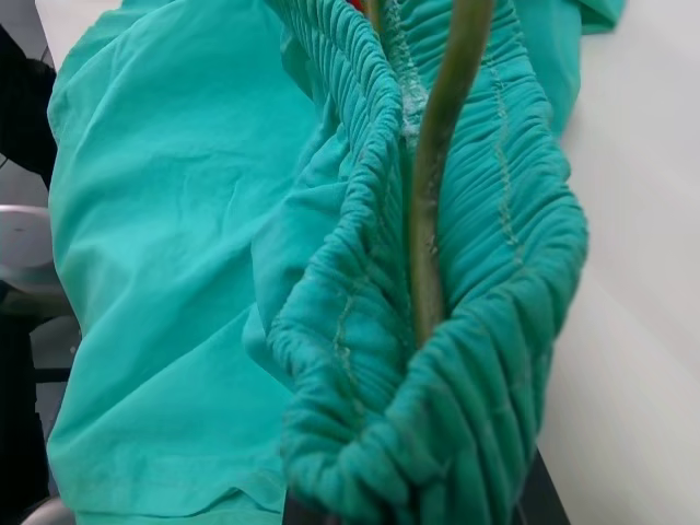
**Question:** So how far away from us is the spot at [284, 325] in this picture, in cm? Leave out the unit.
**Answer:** 7.1

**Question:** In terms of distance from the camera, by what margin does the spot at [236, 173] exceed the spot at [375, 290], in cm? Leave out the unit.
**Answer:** 8.3

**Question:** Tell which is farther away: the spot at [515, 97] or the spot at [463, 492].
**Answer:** spot at [515, 97]

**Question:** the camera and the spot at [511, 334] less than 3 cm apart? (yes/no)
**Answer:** no

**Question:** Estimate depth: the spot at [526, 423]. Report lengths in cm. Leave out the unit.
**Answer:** 6.3

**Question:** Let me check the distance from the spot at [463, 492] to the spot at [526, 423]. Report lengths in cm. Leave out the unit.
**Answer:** 1.4

